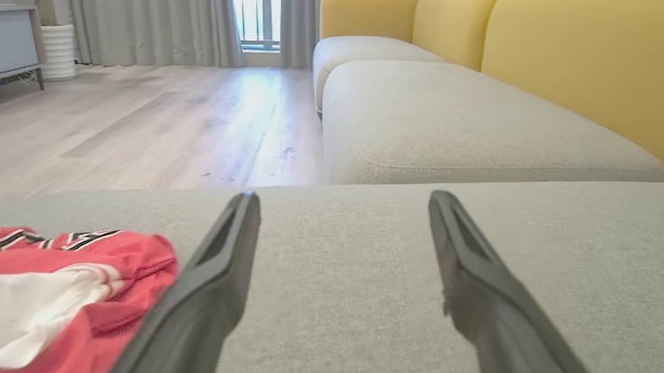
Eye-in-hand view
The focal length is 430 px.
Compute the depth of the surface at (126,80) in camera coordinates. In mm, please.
Approx. 3063 mm
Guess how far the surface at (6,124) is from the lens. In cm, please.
Approx. 199.0 cm
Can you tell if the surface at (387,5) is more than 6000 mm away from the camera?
No
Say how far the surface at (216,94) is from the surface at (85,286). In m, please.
Approx. 2.592 m
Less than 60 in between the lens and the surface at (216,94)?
No
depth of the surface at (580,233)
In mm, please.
Approx. 370 mm
